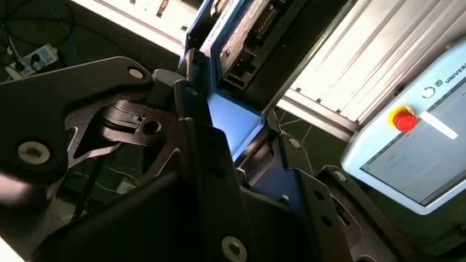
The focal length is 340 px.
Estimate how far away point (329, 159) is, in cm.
164.3
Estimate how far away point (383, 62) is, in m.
0.493
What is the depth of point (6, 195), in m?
0.065
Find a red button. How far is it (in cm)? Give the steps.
Pixel: (404, 119)
Edge pixels: (397, 113), (412, 128)
Span in pixels = sqrt((412 - 397)^2 + (128 - 113)^2) = 21 px
Actual span ≈ 3.0 cm
Distance from the camera = focal length * actual span / span in pixels = 340 * 3.0 / 21 = 48.6 cm
